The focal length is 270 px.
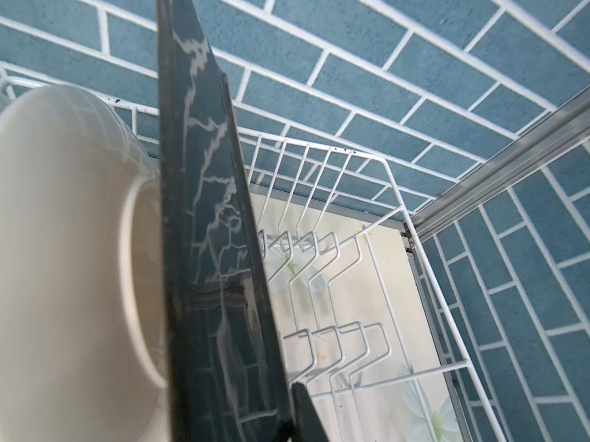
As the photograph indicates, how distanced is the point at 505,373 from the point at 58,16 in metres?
0.609

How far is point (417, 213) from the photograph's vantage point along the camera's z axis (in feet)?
1.717

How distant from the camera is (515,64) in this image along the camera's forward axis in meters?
0.320

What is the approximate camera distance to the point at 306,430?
0.210 feet

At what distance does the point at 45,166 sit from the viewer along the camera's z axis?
8.1cm

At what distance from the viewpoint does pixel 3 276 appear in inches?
2.53

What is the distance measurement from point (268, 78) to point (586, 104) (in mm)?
361

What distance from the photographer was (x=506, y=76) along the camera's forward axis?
328 millimetres

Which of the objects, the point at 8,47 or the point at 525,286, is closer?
the point at 8,47

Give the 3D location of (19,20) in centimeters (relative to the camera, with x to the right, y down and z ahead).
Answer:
(-23.2, -15.7, 21.6)

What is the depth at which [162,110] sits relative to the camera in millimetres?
64

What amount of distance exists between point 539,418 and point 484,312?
0.124 meters

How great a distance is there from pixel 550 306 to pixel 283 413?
16.78 inches

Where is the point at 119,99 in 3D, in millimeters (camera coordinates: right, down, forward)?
(-182, -116, 272)

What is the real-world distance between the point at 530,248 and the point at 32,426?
500 millimetres

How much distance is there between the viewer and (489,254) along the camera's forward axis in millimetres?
435

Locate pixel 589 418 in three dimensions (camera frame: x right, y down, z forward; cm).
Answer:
(30.7, 19.5, 31.1)

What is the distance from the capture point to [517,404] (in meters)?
0.364

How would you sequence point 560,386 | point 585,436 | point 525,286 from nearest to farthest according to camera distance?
point 585,436 → point 560,386 → point 525,286

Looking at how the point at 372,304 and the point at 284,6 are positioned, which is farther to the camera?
the point at 372,304

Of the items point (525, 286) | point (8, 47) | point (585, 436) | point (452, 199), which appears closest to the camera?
point (8, 47)

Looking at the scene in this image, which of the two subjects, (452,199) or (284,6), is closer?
(284,6)

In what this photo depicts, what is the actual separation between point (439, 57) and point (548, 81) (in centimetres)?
13.9
